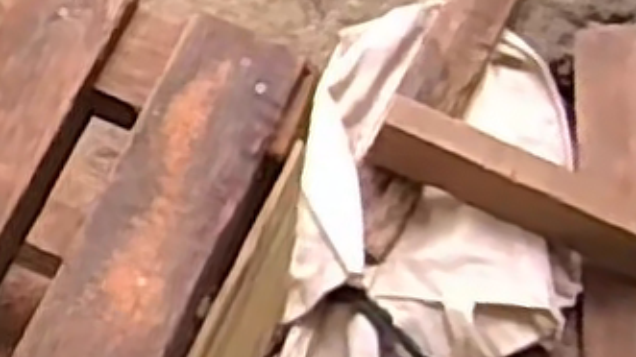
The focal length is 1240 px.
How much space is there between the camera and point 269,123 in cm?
62.1

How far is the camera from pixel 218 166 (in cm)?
60.5

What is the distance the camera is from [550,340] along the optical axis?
3.130ft

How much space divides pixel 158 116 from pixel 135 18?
7.2cm

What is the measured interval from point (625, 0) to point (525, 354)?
1.079 ft

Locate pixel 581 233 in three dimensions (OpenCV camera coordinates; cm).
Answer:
(20.1, 4.2, 97.1)

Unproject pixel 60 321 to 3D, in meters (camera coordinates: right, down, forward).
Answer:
(-0.118, 0.066, 0.564)

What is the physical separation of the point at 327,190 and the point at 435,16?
0.612 feet

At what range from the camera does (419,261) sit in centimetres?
96.7

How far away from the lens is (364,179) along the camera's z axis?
977 mm

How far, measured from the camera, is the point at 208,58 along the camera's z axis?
620mm

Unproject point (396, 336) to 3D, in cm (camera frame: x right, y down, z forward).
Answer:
(6.0, 12.1, 96.0)

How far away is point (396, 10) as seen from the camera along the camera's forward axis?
3.499 feet

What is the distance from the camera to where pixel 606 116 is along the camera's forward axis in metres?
1.050

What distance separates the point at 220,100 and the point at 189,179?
0.149ft

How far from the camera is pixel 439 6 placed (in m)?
1.052
